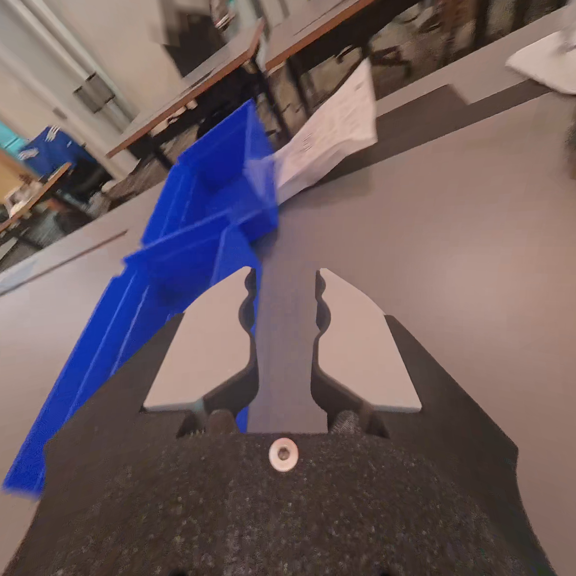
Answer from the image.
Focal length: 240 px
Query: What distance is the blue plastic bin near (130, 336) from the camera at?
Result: About 13 in from the camera.
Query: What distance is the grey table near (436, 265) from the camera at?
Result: About 10 in from the camera.
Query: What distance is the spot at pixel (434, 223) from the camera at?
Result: About 11 in from the camera.
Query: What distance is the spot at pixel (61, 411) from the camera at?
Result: About 10 in from the camera.
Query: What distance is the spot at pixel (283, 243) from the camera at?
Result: About 15 in from the camera.
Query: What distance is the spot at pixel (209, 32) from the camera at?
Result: About 70 in from the camera.
